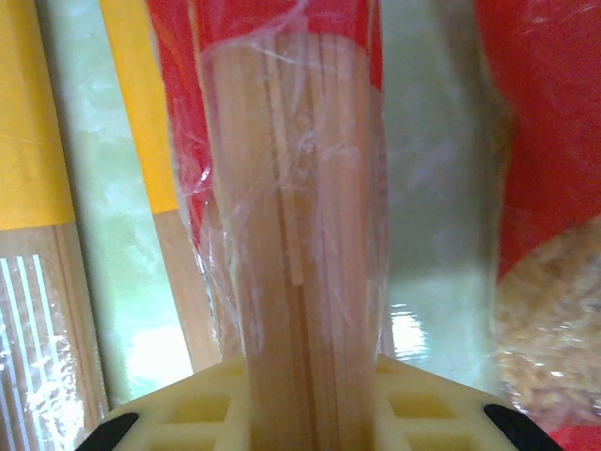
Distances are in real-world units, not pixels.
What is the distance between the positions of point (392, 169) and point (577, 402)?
0.109 m

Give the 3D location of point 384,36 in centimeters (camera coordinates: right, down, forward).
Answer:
(3.1, -7.1, 13.6)

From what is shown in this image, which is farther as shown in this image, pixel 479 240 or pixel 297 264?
pixel 479 240

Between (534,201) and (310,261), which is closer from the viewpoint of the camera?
(310,261)

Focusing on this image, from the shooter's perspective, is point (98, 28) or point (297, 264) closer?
point (297, 264)

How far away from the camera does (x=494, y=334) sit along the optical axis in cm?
14.2

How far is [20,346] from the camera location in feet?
0.475

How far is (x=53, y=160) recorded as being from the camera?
0.472 ft

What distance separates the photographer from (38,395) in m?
0.147

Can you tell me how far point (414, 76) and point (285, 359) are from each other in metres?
0.118

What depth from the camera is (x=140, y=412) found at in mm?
64

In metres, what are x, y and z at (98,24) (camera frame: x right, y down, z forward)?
(-0.083, -0.081, 0.146)

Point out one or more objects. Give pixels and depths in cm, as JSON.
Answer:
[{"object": "thin yellow-orange bag", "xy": [141, 113], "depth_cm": 14.2}]

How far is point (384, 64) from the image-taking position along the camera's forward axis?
0.138 meters

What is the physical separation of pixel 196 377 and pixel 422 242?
10.1cm

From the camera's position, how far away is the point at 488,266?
0.144m

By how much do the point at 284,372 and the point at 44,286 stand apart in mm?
127

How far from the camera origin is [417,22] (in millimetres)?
135
